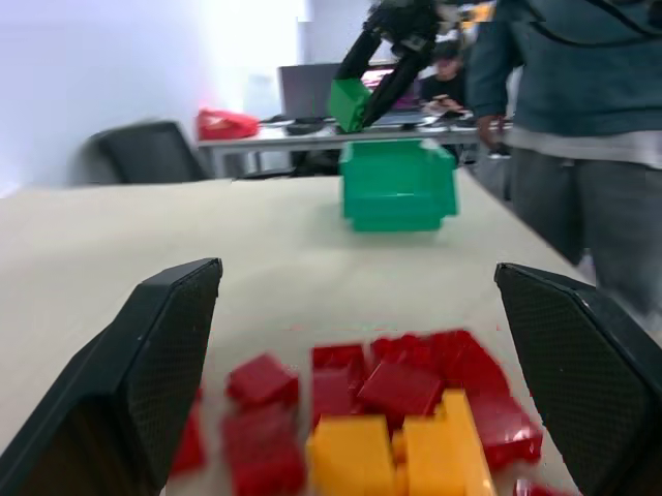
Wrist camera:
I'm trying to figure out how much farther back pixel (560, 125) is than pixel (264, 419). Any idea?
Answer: 66.9 cm
